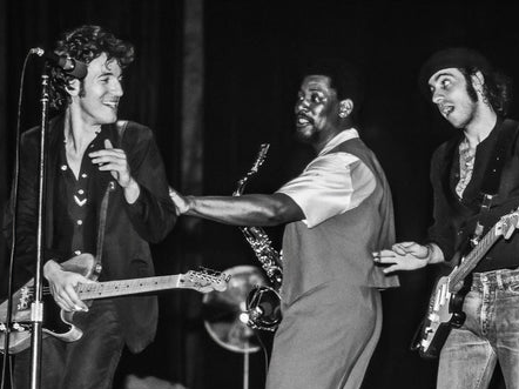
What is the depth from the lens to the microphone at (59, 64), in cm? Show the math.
Opposite edges: (30, 51), (86, 73)
Actual size across the view ~ 23.7 cm
Size in the image = sqrt((86 - 30)**2 + (73 - 51)**2) = 60 px
Focal length ~ 1020 px
Depth = focal length * actual size / size in the image = 1020 * 23.7 / 60 = 402.9 cm
